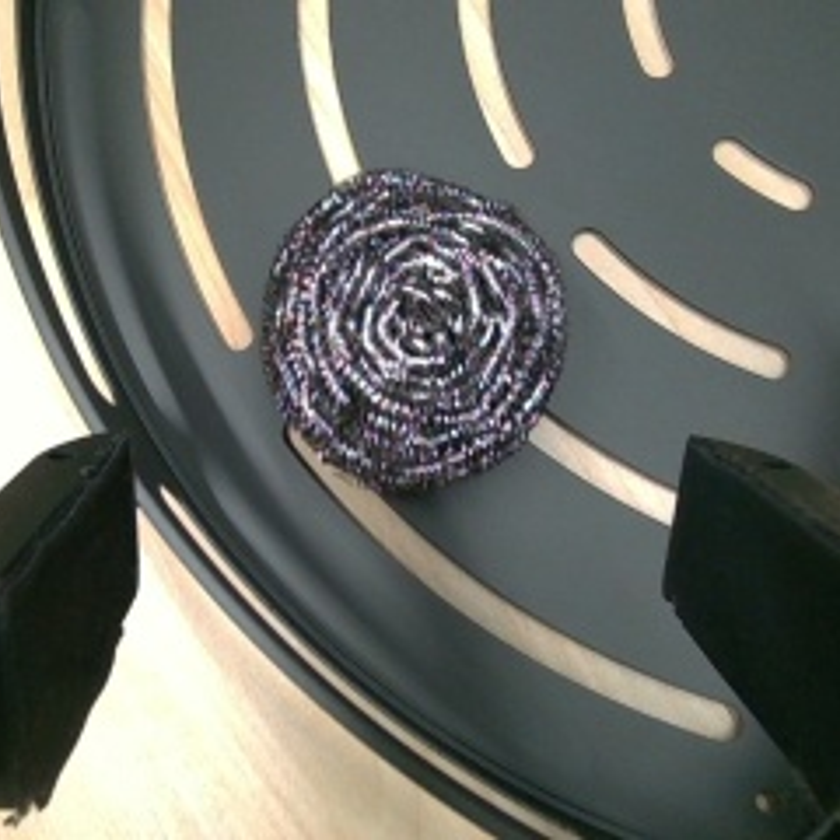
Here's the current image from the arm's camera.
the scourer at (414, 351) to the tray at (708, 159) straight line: 3.9 inches
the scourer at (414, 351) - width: 2.3 inches
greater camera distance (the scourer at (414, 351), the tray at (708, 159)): The tray
